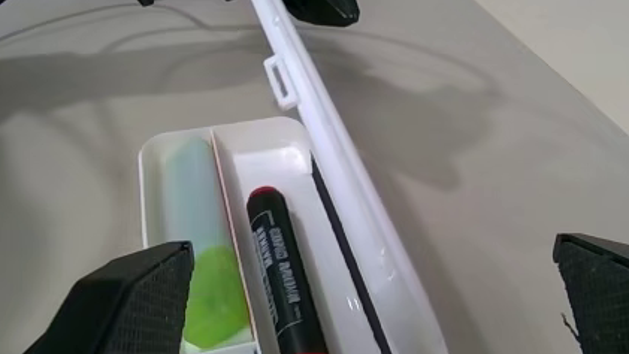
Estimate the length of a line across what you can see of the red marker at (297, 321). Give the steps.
Actual size ≈ 1.6 cm
Opposite edges: (275, 327), (317, 316)
Size in the image = sqrt((317 - 275)^2 + (327 - 316)^2) = 43 px
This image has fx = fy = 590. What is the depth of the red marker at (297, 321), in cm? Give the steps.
Distance from the camera = focal length * actual size / size in the image = 590 * 1.6 / 43 = 22.0 cm
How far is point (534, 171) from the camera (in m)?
0.303
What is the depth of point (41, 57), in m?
0.384
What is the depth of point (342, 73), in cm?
37.4
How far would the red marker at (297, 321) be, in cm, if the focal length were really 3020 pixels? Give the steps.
Distance from the camera = focal length * actual size / size in the image = 3020 * 1.6 / 43 = 112.4 cm
